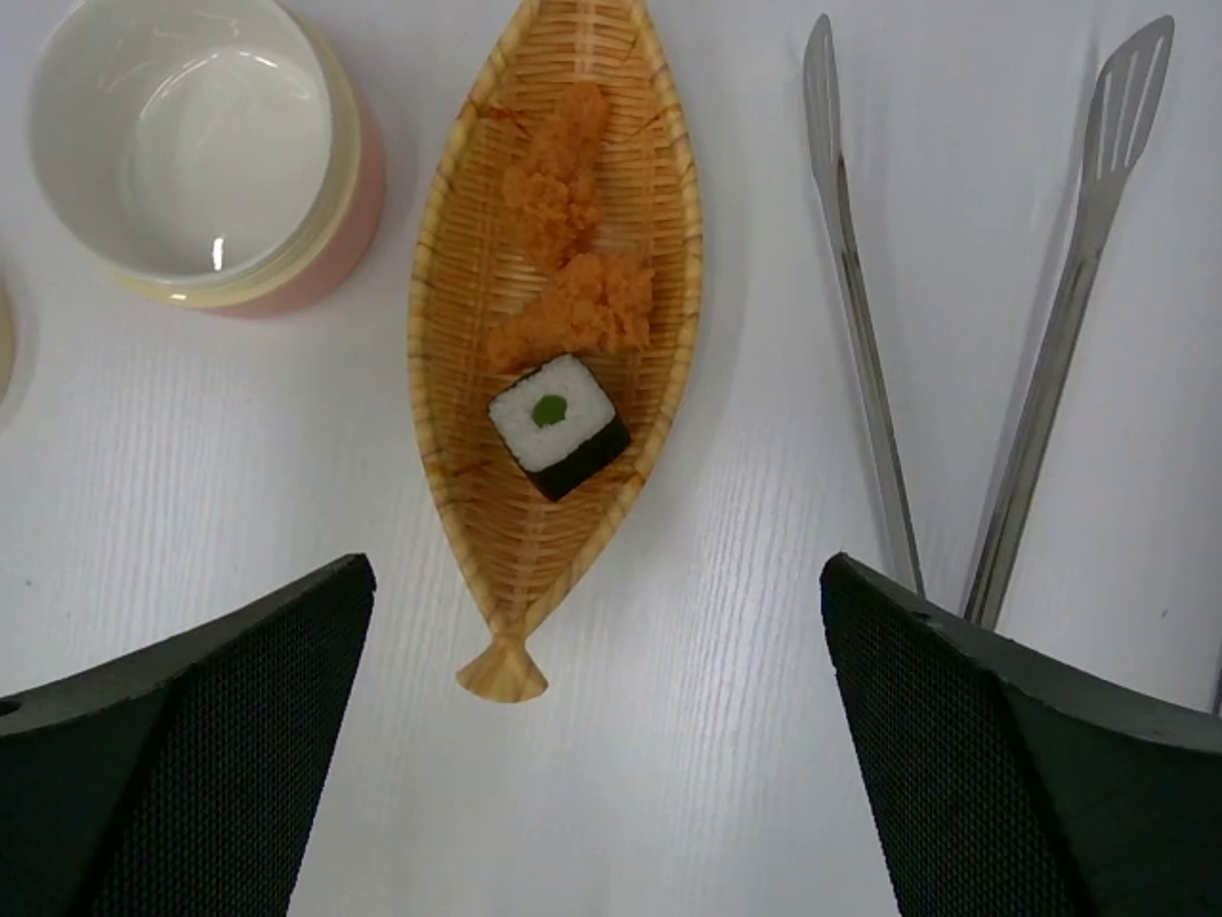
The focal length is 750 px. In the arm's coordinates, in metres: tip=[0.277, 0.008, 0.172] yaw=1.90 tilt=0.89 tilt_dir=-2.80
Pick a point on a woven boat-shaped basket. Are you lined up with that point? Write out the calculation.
Woven boat-shaped basket: at (524, 549)
Spot straight below the gripper: (599, 525)
Gap right in the picture ≈ -0.028 m
Gap up in the picture ≈ -0.010 m
Picture right, in the arm's axes = (cos(yaw), sin(yaw)) = (cos(1.90), sin(1.90)) = (-0.323, 0.946)
Picture up, in the arm's axes = (-sin(yaw), cos(yaw)) = (-0.946, -0.323)
Move = gap right × picture right + gap up × picture up = -0.028 × (-0.323, 0.946) + (-0.010) × (-0.946, -0.323) = (0.019, -0.023) m
Target = tip + move = (0.277, 0.008) + (0.019, -0.023) = (0.296, -0.015) m
Length of the move = √(0.019² + (-0.023)²) = 0.030 m
Lined up (within 0.02 m)? 0.030 ≥ 0.02, so no
